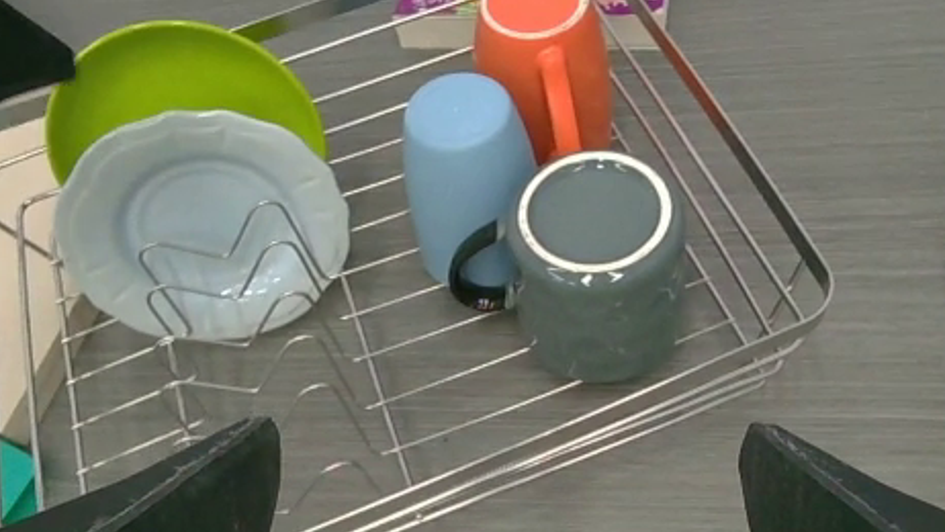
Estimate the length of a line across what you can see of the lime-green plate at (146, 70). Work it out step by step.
Real size ≈ 13.3 cm
Opposite edges: (47, 106), (301, 84)
Size in pixels = sqrt((301 - 47)^2 + (106 - 84)^2) = 255 px
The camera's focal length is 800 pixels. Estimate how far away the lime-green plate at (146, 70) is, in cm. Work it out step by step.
Distance from the camera = focal length * real size / size in pixels = 800 * 13.3 / 255 = 41.7 cm
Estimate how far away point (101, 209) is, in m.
0.397
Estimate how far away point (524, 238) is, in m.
0.366
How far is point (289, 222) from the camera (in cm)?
43.4
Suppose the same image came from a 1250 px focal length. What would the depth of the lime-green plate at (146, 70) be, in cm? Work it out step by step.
Distance from the camera = focal length * real size / size in pixels = 1250 * 13.3 / 255 = 65.2 cm
